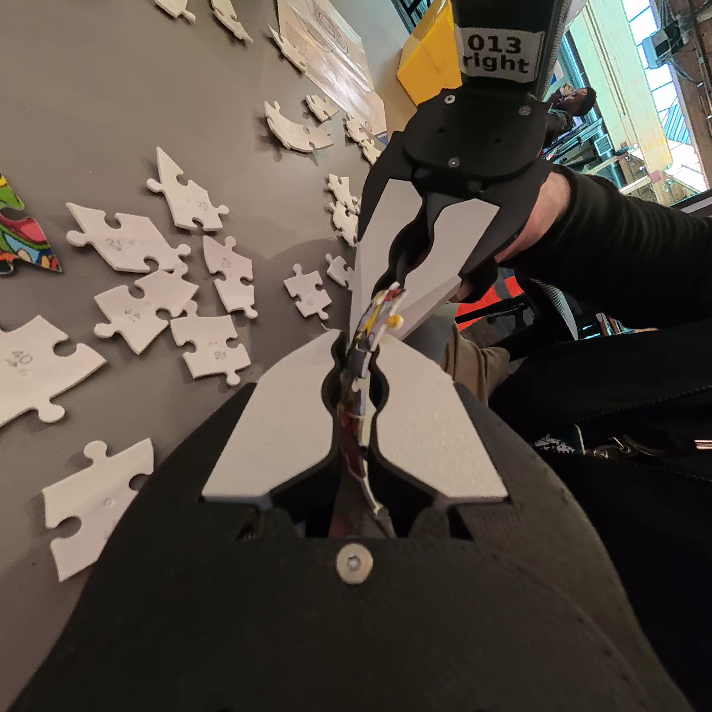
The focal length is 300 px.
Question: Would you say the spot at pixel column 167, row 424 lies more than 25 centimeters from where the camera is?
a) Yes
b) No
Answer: b

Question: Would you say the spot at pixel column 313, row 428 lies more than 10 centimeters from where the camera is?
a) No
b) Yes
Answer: a

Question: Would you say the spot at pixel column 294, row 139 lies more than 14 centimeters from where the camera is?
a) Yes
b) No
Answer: a

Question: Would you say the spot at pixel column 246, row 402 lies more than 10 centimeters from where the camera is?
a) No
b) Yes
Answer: a

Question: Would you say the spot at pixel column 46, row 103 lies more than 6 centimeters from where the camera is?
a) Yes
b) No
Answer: a

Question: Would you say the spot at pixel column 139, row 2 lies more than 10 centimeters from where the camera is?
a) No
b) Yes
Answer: b

